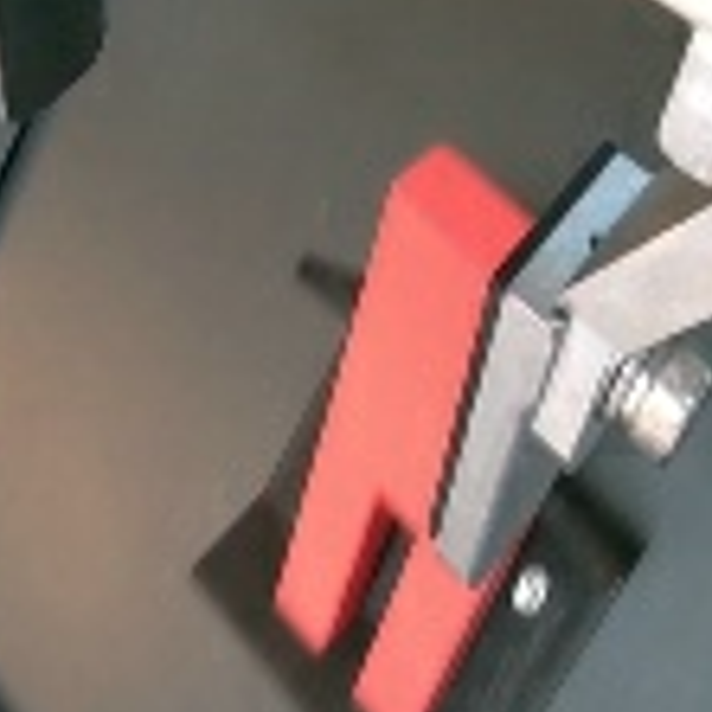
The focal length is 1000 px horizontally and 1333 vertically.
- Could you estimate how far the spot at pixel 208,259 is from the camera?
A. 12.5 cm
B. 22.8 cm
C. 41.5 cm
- C
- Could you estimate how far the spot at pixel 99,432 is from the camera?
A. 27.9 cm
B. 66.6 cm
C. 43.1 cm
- C
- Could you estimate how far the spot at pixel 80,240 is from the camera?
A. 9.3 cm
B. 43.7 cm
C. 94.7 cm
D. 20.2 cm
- B
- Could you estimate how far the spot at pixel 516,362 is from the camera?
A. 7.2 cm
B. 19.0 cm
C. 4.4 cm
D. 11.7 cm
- D
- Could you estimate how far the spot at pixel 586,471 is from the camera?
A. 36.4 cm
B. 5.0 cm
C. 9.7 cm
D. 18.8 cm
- A
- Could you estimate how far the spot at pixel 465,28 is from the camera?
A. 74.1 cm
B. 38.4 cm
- B
